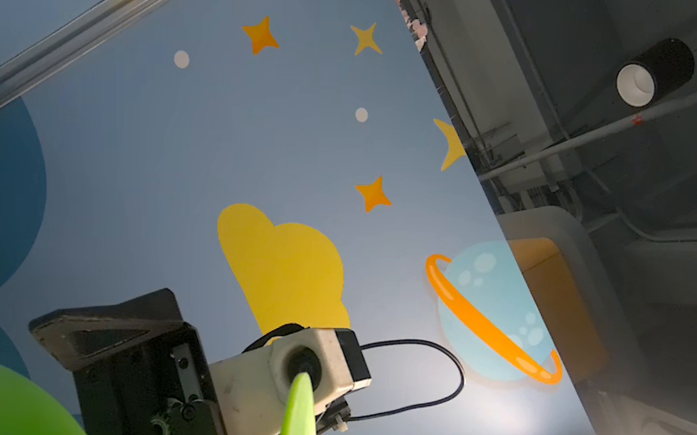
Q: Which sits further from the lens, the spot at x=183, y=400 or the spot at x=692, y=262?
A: The spot at x=692, y=262
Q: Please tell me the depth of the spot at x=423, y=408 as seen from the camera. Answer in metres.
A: 0.796 m
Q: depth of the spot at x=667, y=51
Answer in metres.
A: 1.871 m
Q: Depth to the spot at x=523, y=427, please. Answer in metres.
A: 0.826 m
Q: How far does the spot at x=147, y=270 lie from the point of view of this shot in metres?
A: 0.725 m
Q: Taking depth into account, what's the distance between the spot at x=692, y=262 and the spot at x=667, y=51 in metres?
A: 1.164 m
